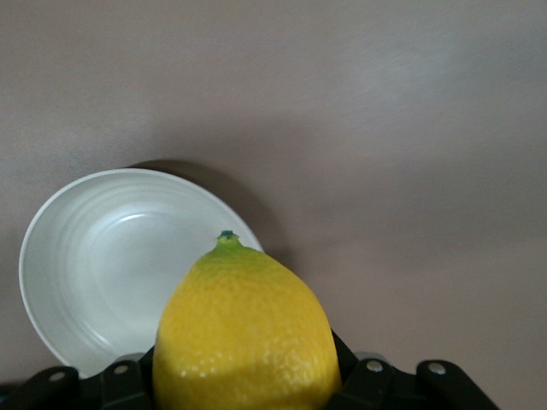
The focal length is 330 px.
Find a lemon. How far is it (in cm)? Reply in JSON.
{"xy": [244, 332], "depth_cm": 10.2}
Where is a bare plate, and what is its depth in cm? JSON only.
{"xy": [95, 256], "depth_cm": 25.5}
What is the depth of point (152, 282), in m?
0.26
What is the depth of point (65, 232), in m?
0.24
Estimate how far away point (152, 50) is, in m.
0.22
